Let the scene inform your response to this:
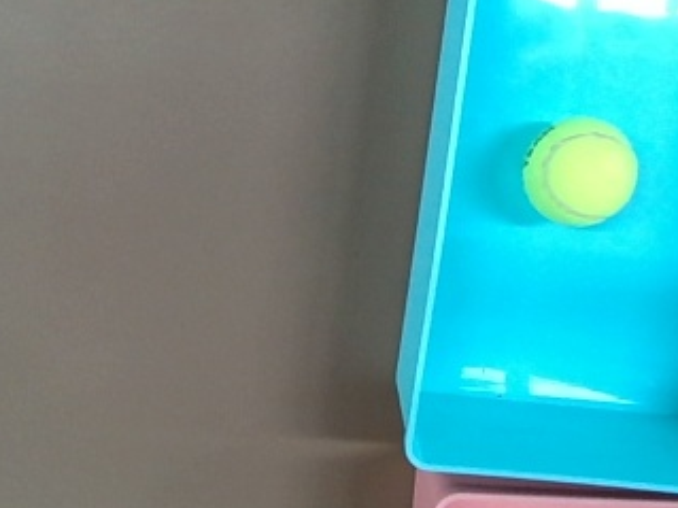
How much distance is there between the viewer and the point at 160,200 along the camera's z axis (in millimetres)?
534

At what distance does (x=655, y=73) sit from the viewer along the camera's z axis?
1.805 feet

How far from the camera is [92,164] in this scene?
524mm

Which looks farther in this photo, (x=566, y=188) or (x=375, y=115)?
(x=375, y=115)

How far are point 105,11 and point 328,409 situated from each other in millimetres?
305

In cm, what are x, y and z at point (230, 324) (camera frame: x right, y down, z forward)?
(-7.5, 4.8, 55.8)

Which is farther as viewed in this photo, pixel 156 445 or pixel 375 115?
pixel 156 445

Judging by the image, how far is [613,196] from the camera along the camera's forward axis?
0.504m

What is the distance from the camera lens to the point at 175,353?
1.832 ft

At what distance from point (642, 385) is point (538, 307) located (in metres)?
0.093

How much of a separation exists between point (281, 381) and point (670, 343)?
0.266 meters

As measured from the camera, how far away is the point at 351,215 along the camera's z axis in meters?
0.550

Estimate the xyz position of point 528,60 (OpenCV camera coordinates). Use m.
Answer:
(0.119, -0.124, 0.541)

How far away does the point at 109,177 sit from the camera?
527 millimetres

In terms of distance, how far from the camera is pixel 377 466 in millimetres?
591

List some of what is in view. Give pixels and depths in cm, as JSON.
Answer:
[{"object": "blue bin", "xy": [434, 215], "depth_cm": 48.6}, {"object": "ball", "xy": [581, 173], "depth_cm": 50.0}]

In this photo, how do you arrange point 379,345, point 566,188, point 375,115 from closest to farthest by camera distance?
point 566,188 < point 375,115 < point 379,345

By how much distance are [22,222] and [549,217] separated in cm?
35.0
